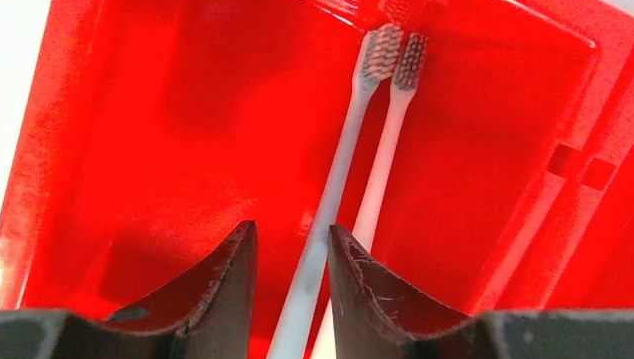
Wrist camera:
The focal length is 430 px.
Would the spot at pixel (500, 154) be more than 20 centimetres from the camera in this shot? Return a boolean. false
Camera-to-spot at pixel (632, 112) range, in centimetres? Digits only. 10.8
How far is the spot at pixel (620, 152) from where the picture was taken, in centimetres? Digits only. 11.0
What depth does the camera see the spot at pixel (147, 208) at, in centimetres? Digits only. 16.8
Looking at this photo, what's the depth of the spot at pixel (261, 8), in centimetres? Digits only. 15.6
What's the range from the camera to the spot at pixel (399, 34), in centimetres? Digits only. 16.1
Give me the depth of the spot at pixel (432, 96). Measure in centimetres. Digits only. 16.0
